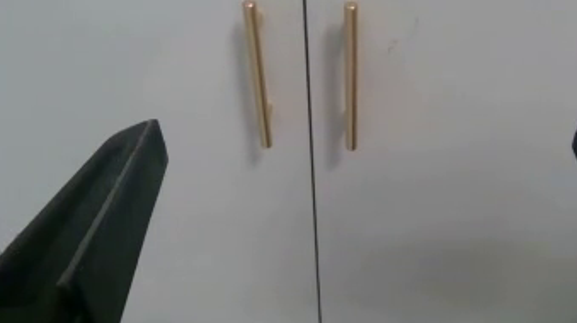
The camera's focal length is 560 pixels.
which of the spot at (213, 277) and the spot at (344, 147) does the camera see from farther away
The spot at (213, 277)
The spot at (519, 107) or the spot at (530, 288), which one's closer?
The spot at (519, 107)
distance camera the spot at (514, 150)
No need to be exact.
51 cm
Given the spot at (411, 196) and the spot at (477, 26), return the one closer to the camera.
The spot at (477, 26)
